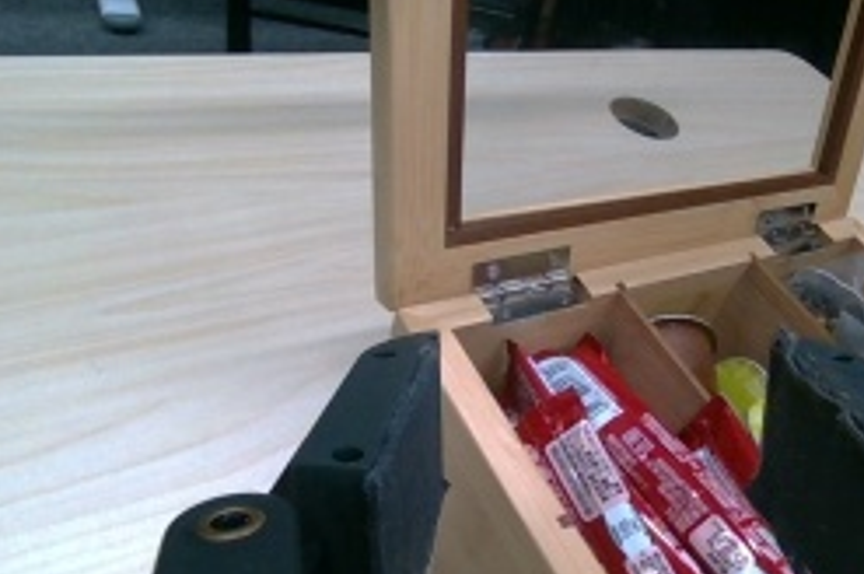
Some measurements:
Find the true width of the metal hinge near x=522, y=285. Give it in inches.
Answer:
The metal hinge near x=522, y=285: about 0.8 in.
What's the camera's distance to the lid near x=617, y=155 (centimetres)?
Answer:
The depth is 26.3 cm.
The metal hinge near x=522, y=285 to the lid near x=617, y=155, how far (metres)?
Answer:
~0.058 m
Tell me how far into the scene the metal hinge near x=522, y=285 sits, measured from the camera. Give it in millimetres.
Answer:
About 248 mm from the camera.
